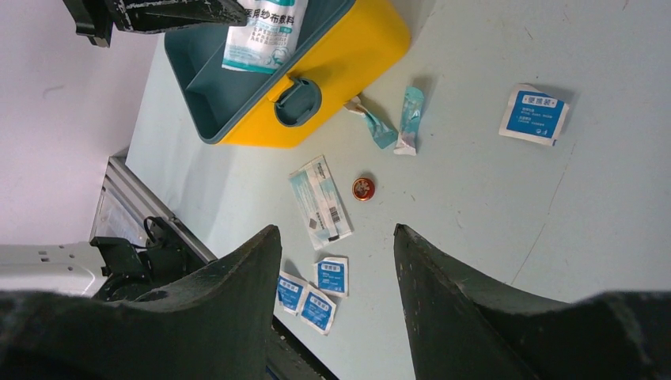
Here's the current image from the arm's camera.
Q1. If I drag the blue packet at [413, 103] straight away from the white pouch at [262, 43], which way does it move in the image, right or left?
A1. Right.

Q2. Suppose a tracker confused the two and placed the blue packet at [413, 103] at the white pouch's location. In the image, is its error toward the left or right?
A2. Left.

